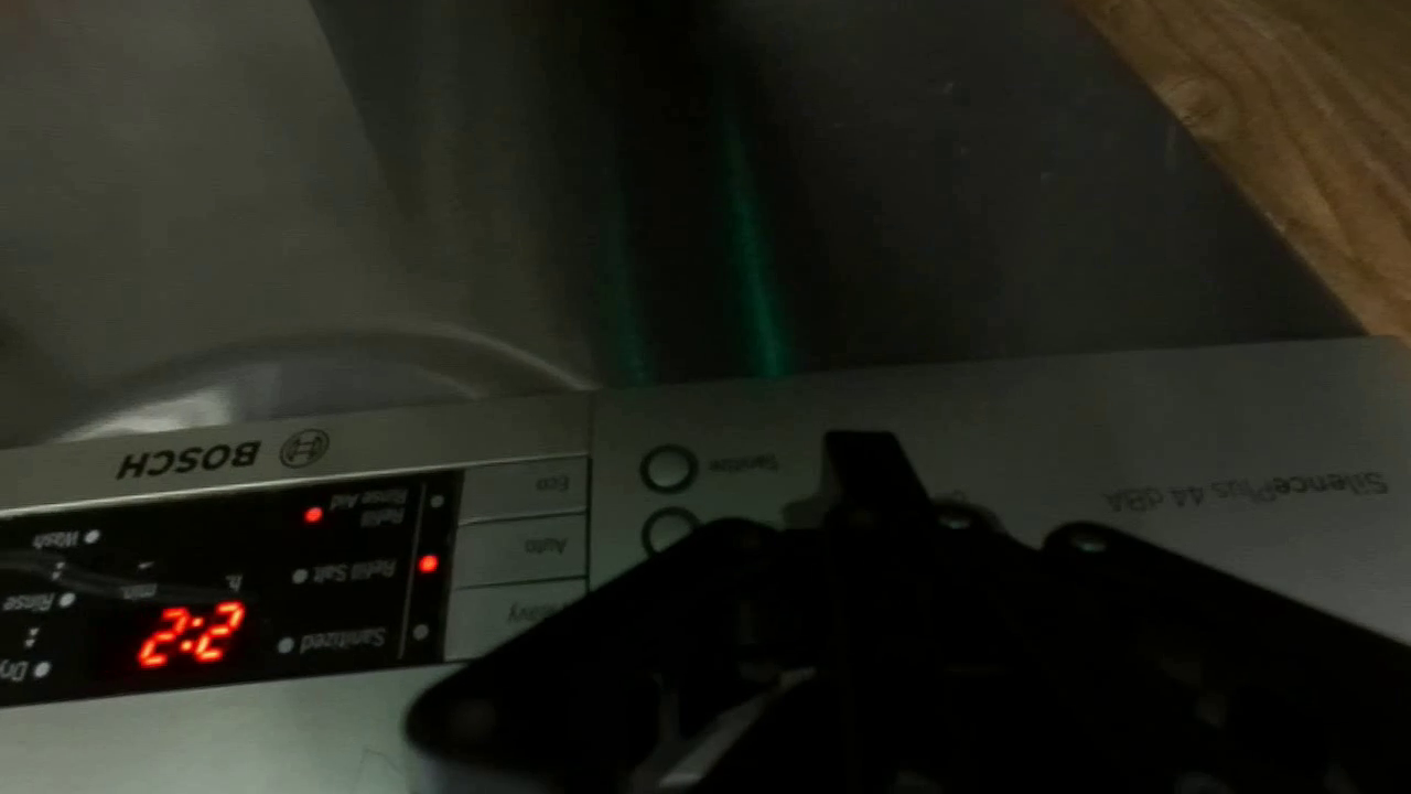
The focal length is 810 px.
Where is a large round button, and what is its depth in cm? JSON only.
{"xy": [668, 464], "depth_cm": 18.7}
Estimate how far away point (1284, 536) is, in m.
0.171
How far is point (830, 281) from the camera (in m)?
0.252
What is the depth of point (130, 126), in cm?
35.8
